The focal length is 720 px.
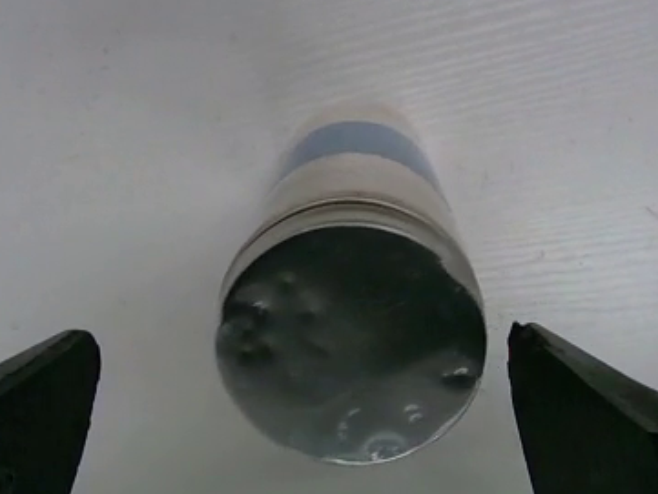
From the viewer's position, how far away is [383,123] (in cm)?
28.2

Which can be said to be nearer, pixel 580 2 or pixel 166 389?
pixel 580 2

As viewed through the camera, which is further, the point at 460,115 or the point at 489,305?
the point at 489,305

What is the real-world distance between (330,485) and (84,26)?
22.7 centimetres

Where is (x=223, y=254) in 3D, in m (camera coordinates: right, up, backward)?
(-0.044, -0.003, -0.302)

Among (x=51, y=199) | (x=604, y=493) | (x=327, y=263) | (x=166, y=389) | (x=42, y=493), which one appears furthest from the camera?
(x=166, y=389)

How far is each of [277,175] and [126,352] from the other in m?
0.11

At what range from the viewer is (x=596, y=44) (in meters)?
0.27

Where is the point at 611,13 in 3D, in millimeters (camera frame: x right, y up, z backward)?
(105, 87, -267)

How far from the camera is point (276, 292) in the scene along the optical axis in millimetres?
143

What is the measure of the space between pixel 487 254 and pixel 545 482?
181 mm

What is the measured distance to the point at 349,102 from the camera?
0.919 ft

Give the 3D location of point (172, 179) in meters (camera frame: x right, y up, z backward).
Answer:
(-0.063, 0.027, -0.292)

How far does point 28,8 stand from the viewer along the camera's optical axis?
27.1 centimetres

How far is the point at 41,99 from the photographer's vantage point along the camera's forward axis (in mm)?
282

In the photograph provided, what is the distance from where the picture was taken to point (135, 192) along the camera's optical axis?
294 mm

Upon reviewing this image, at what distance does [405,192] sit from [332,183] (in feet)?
0.06

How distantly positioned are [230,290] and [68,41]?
0.18 metres

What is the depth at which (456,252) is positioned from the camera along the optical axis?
0.15 m

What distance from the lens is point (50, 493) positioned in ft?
0.40

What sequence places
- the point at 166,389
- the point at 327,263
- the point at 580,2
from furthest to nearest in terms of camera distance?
the point at 166,389 > the point at 580,2 > the point at 327,263

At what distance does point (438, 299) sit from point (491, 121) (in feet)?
0.51

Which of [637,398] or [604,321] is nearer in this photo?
[637,398]
